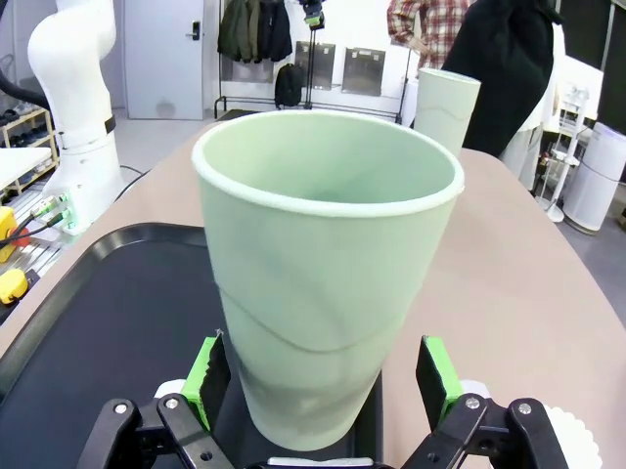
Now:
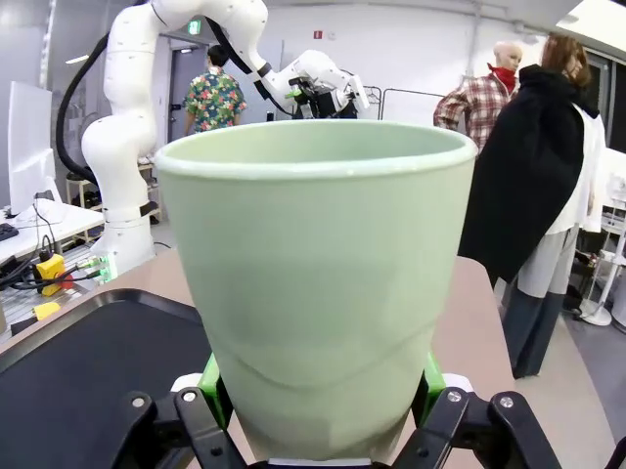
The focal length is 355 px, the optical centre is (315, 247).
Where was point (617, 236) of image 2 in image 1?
[568, 138]
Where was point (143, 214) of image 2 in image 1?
[108, 131]
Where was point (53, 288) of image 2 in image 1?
[7, 251]
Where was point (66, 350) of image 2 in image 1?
[80, 342]
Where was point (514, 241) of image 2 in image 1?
[485, 137]
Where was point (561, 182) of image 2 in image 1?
[532, 82]
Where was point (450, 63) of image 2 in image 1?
out of view
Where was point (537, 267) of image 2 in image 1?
[507, 163]
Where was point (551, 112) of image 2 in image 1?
[520, 15]
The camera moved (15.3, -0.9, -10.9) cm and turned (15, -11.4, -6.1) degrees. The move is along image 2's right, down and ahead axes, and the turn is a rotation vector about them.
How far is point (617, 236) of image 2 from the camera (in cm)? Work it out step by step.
In image 1: (568, 138)
Lens distortion: too large to triangulate
Depth ≈ 206.8 cm
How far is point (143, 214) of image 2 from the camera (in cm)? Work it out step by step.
In image 1: (108, 131)
Lens distortion: too large to triangulate
Depth ≈ 73.0 cm
